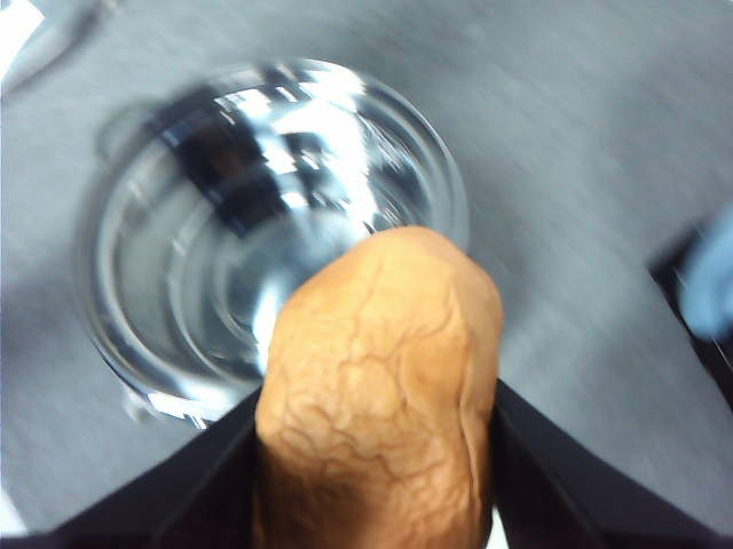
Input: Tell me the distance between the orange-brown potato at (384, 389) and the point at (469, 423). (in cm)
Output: 1.7 centimeters
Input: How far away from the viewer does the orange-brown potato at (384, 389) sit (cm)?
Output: 8.9 centimeters
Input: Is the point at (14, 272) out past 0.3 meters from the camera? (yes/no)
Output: yes
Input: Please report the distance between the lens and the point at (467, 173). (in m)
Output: 0.467 meters
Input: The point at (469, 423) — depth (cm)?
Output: 9.3 centimeters
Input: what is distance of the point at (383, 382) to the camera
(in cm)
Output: 8.9 centimeters
